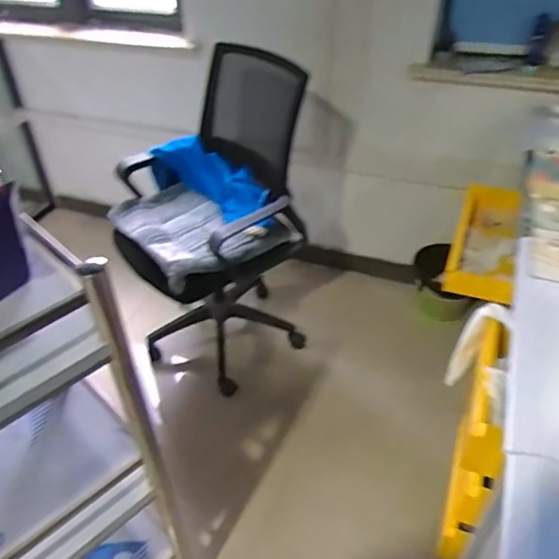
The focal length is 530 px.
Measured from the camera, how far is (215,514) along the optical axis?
59.07 inches

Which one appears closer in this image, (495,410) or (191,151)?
(495,410)

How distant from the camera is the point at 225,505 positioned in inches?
59.98

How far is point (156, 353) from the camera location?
6.445 feet

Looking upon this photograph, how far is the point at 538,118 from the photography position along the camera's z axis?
143.9 centimetres

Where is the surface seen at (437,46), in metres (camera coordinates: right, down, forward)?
(0.493, -0.729, 1.684)

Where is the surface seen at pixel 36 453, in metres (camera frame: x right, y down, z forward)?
(-0.506, 0.361, 1.092)

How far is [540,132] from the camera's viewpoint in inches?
56.12

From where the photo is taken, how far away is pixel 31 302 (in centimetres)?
85.9

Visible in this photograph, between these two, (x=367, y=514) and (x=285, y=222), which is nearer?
(x=367, y=514)

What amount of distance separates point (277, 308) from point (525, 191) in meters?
1.161

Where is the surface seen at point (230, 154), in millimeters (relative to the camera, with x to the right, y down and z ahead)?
(-169, -426, 1814)

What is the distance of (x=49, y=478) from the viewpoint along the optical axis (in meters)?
1.085

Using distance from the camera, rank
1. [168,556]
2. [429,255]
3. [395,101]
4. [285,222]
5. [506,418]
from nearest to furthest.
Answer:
[506,418] → [168,556] → [285,222] → [395,101] → [429,255]

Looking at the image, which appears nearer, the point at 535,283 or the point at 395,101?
the point at 535,283

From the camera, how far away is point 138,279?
1.926 meters

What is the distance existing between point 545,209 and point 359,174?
918 millimetres

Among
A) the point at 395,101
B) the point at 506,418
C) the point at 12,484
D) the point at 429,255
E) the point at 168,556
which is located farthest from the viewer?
the point at 429,255

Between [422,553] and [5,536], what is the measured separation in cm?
94.1

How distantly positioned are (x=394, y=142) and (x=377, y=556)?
1281 mm

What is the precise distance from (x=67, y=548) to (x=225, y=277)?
823 millimetres

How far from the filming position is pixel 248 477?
1.597 m

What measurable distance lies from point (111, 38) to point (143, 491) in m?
2.318
